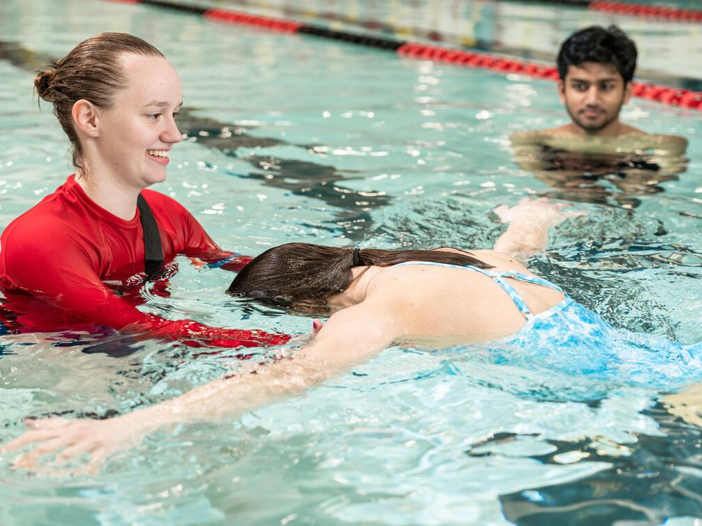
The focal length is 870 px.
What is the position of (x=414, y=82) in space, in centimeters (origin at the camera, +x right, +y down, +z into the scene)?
(66, -186, 901)

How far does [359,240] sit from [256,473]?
221 centimetres

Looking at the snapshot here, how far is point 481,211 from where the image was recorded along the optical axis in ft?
15.8

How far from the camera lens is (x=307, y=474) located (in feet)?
7.28

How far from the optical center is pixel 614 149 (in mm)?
5800

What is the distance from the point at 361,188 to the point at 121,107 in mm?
2540

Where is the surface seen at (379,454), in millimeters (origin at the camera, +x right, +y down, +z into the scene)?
(75, 500, 2283)

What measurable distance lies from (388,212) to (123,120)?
2074 mm

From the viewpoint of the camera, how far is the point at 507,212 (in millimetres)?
4327

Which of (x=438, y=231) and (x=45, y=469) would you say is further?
(x=438, y=231)

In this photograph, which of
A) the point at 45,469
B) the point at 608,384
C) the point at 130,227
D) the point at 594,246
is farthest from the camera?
the point at 594,246

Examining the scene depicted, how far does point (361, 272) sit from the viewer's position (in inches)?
112

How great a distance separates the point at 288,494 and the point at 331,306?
910mm

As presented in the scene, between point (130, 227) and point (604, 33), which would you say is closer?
point (130, 227)

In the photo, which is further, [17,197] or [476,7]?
[476,7]

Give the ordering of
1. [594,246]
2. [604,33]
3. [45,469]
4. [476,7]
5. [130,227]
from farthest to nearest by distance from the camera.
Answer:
[476,7]
[604,33]
[594,246]
[130,227]
[45,469]

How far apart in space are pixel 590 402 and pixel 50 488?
1.46 m

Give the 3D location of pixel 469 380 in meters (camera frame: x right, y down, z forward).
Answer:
(0.36, 0.35, 2.62)

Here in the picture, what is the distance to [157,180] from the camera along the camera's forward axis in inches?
121

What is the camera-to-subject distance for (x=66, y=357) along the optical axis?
2.74 meters

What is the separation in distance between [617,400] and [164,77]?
180 centimetres

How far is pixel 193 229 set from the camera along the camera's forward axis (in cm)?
371

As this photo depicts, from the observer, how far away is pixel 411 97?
8.21m
